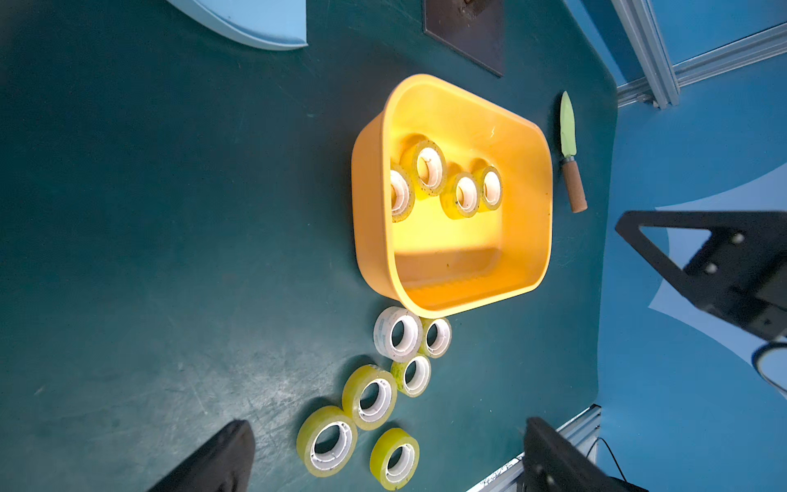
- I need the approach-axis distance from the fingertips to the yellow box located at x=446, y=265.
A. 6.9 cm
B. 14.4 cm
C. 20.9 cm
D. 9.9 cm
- C
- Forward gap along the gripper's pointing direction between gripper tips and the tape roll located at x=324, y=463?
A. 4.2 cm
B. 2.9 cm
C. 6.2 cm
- C
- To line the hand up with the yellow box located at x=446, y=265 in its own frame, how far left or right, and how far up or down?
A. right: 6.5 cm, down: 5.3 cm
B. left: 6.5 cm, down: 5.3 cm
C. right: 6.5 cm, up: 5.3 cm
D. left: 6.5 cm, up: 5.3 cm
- A
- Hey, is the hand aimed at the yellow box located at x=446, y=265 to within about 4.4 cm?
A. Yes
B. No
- B
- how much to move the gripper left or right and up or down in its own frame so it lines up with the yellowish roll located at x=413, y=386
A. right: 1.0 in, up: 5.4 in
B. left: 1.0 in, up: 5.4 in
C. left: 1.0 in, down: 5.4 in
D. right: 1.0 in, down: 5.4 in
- D
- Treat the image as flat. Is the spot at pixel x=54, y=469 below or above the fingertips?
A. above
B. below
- B
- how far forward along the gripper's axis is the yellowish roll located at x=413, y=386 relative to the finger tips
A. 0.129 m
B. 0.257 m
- A
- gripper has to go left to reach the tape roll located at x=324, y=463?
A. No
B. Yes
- B
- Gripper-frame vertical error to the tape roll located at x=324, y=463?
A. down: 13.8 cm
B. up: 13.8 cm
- A
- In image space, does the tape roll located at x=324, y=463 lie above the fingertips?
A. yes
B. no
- B
